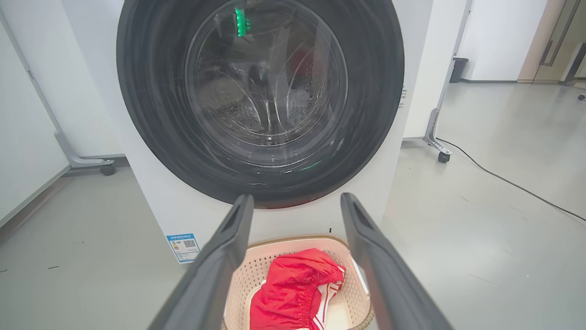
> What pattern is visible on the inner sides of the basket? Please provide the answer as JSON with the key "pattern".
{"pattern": "small perforated holes"}
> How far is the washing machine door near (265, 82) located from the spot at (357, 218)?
16.6 inches
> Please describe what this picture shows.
A two-fingered gripper is positioned in front of a white front-loading washing machine, with a basket holding red fabric on the floor below.
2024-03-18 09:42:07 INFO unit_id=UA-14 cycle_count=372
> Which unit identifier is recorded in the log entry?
The recorded unit identifier is UA-14.
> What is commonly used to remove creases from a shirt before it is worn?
A clothes iron.
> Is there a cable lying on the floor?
Yes, there is.
